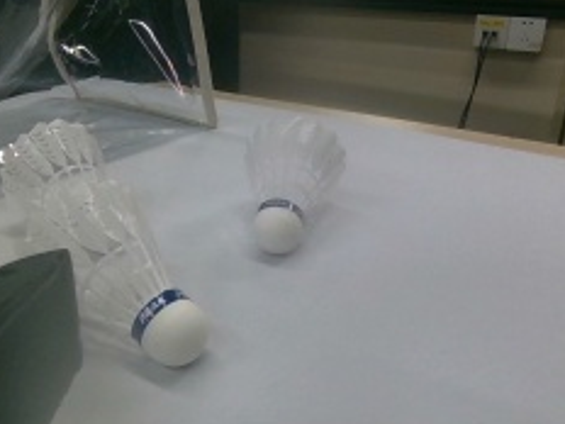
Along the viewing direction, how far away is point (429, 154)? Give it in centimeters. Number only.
42
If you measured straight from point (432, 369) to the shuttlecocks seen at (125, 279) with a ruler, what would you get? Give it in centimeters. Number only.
12
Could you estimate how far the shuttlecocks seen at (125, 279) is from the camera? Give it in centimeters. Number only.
21
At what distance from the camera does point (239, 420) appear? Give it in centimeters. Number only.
18
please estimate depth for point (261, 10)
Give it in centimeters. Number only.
173
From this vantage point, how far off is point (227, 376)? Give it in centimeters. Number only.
20
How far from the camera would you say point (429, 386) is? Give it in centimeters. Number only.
19
